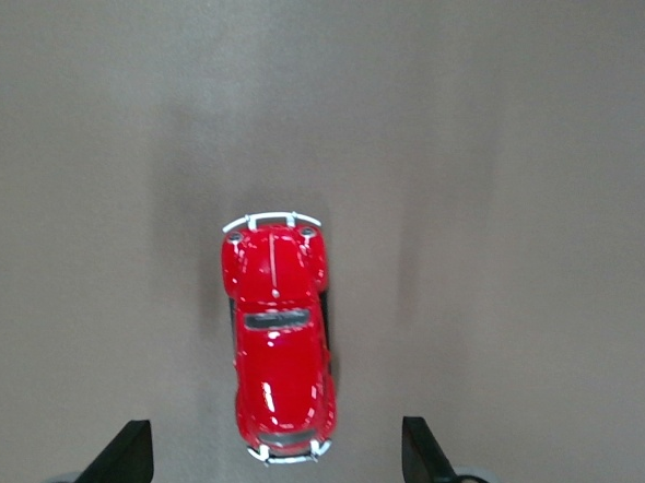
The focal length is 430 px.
1. Determine the lateral and vertical displacement of the end effector required to align it with the red beetle toy @ (278, 350) in the gripper's frame. Answer in a sentence.
I'd say 1 millimetre left and 28 millimetres up.
2. After going 20 millimetres forward, am I still short of the red beetle toy @ (278, 350)? (yes/no)
no
